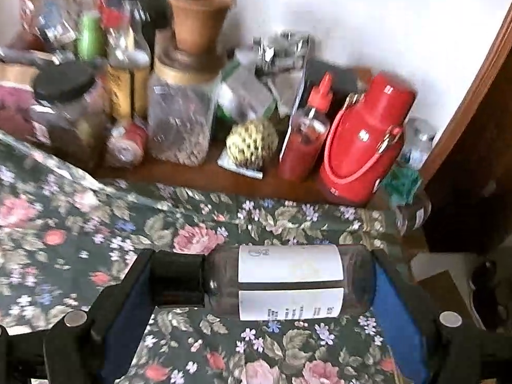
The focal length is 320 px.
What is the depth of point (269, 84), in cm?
60.4
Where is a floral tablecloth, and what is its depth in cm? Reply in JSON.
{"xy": [54, 231], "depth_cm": 33.7}
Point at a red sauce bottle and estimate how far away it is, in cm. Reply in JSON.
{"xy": [308, 132], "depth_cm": 45.0}
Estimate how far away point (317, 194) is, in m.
0.487
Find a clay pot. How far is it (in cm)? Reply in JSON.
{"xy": [200, 17], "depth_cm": 33.9}
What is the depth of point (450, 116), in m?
0.800
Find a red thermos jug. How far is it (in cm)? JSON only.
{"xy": [361, 143], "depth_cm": 41.1}
